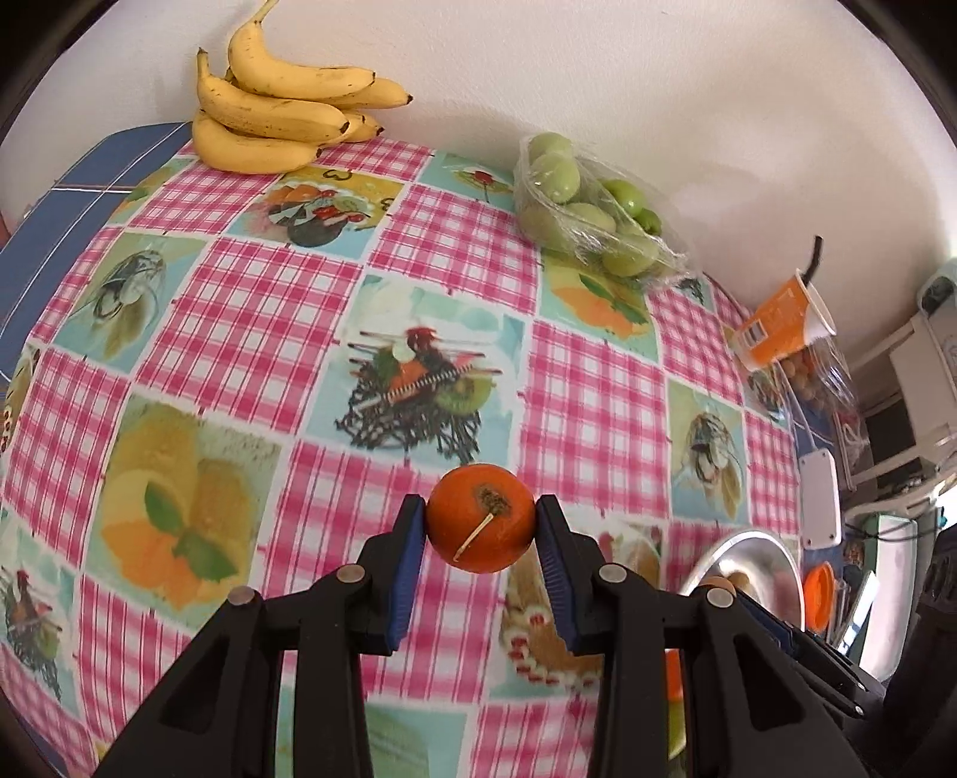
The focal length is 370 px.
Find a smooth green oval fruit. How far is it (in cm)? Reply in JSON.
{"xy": [556, 176], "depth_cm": 24.0}
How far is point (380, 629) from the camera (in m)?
0.065
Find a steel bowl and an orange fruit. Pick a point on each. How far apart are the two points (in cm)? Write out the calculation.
Steel bowl: at (759, 555), depth ≈ 22.3 cm
Orange fruit: at (473, 492), depth ≈ 11.2 cm
Offset in the image plane ≈ 25.7 cm
Depth offset = 22.3 − 11.2 = 11.1 cm
Distance = √(offset in the image plane² + depth offset²) = √(25.7² + 11.1²) = 28.0 cm
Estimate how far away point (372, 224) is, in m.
0.245
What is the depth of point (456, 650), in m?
0.161
